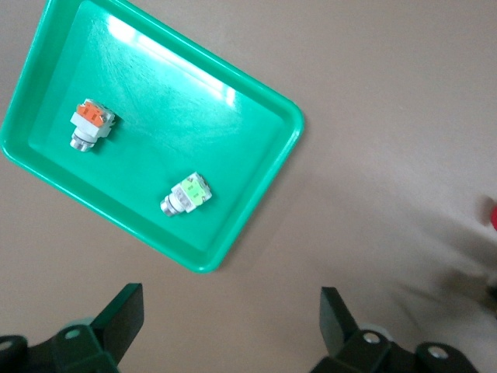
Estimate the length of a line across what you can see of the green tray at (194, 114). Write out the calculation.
Real size ~ 33.3 cm
Edge pixels: (29, 55), (260, 198)
Size in the image = sqrt((260 - 29)**2 + (198 - 55)**2) = 272 px
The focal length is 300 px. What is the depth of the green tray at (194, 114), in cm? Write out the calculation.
Depth = focal length * real size / size in the image = 300 * 33.3 / 272 = 36.7 cm
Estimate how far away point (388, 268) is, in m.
0.404
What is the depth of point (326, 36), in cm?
35.1
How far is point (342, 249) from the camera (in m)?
0.405
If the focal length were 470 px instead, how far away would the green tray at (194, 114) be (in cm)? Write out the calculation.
Depth = focal length * real size / size in the image = 470 * 33.3 / 272 = 57.5 cm
